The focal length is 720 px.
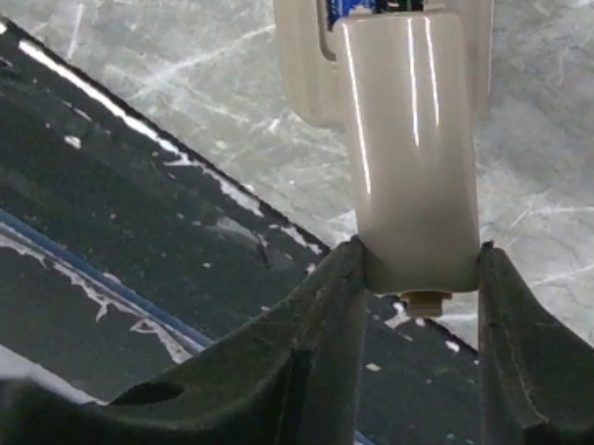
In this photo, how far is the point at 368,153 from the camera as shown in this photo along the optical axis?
0.443 feet

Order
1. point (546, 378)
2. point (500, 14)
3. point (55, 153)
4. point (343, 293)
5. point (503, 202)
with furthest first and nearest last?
1. point (55, 153)
2. point (503, 202)
3. point (500, 14)
4. point (343, 293)
5. point (546, 378)

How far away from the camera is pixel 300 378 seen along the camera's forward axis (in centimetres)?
8.3

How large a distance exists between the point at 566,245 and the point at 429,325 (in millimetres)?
54

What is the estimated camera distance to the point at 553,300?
0.696 feet

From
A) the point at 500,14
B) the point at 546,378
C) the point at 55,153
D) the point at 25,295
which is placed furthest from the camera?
the point at 25,295

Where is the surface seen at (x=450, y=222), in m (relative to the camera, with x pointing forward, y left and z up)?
(0.135, -0.030, 0.000)

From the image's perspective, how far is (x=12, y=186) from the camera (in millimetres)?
240

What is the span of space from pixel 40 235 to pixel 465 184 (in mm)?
160

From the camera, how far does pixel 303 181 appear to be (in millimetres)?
210

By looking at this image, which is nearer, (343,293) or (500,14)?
(343,293)

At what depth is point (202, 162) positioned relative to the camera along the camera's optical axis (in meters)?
0.216

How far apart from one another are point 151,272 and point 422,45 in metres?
0.147

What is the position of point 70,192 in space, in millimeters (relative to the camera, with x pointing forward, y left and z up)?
(236, 66, 10)

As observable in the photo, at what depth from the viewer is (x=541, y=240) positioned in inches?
7.88

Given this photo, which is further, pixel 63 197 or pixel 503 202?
pixel 63 197

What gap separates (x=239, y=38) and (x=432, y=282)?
0.284 feet

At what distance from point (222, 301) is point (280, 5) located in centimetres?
11.6

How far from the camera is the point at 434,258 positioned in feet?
0.454

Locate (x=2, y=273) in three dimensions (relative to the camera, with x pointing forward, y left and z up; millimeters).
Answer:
(258, 92, -16)

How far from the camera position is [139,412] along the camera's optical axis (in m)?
0.071

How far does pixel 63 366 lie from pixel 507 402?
23.7 cm

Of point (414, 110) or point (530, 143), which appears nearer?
point (414, 110)
